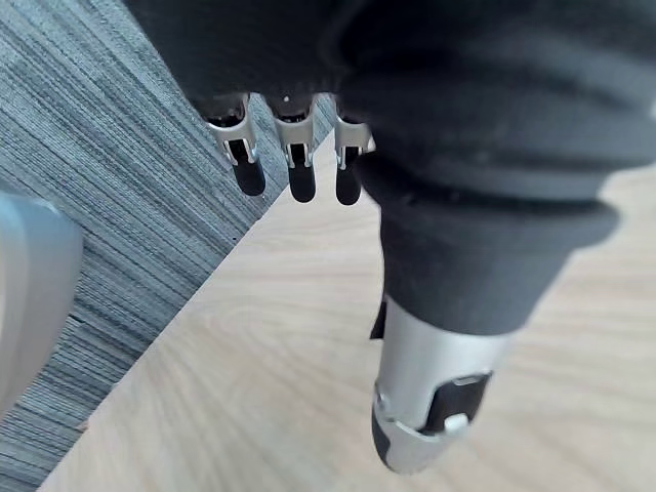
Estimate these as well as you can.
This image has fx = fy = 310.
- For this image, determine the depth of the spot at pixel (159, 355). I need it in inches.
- The depth is 20.5 inches.
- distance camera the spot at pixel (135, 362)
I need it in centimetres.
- I'd say 54.1 centimetres.
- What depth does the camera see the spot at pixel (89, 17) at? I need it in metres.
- About 0.508 metres from the camera.
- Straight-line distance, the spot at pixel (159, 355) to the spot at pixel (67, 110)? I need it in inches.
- About 16.4 inches apart.
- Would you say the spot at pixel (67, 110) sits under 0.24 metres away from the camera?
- no
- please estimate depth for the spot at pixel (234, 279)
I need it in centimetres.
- It's 55.2 centimetres away.
